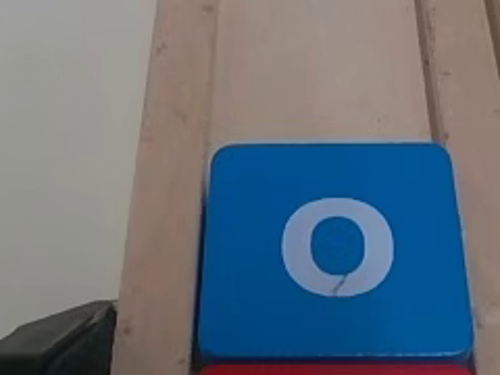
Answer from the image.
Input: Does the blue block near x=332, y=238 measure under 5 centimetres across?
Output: Yep
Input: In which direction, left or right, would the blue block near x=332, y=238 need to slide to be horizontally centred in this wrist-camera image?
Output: Left
